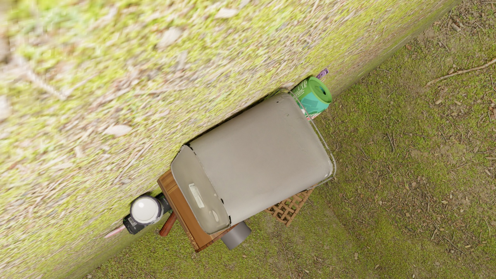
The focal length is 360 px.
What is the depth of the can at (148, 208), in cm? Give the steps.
Endpoints: (130, 210), (162, 210)
True size ~ 7.6 cm
Apparent size = 162 - 130 = 32 px
Distance = focal length * true size / apparent size = 360 * 7.6 / 32 = 85.5 cm
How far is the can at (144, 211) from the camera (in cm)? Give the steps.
Endpoints: (123, 224), (166, 198)
True size ~ 13.3 cm
Apparent size = sqrt((166 - 123)**2 + (224 - 198)**2) = 50 px
Distance = focal length * true size / apparent size = 360 * 13.3 / 50 = 95.8 cm
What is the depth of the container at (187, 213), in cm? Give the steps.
Endpoints: (158, 179), (224, 235)
True size ~ 18.4 cm
Apparent size = sqrt((224 - 158)**2 + (235 - 179)**2) = 87 px
Distance = focal length * true size / apparent size = 360 * 18.4 / 87 = 76.1 cm
